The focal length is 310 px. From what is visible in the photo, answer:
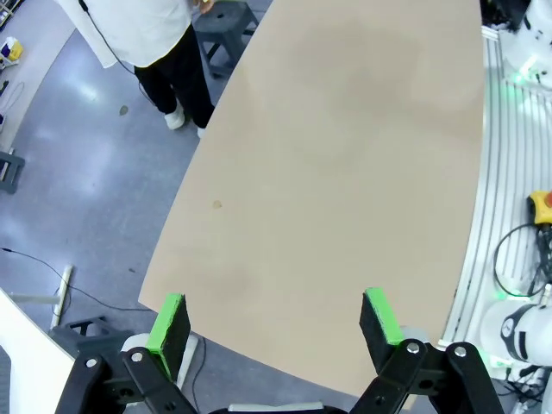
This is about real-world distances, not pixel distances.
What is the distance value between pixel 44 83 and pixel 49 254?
6.062 feet

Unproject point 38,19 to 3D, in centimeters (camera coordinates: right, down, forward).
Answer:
(-251.9, -205.2, 214.7)

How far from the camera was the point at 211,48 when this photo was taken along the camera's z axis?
1754mm

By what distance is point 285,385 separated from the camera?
135.6 cm

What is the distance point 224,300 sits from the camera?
1.915 feet

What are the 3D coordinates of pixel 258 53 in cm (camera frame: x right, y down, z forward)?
(-4.2, -40.0, 71.8)

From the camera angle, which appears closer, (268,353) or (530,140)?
(268,353)

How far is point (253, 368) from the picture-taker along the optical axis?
4.616 ft

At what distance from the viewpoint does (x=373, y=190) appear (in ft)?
1.895

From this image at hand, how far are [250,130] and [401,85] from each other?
35.2 centimetres

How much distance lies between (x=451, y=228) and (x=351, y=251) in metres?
0.200

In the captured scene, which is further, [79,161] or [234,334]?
[79,161]

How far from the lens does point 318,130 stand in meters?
0.630

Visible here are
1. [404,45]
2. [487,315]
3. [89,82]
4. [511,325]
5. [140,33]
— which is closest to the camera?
[511,325]

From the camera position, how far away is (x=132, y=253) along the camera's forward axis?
5.459ft

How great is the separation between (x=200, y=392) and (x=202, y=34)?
188.1 centimetres

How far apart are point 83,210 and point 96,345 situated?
0.975 metres

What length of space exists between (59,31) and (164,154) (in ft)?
7.933

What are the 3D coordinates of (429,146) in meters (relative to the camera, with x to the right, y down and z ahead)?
(0.312, -0.134, 0.574)

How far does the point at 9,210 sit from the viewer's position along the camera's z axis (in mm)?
2039

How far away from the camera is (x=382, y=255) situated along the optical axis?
1.785 feet

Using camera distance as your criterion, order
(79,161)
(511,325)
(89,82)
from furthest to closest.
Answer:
(89,82) → (79,161) → (511,325)

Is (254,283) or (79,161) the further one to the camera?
(79,161)
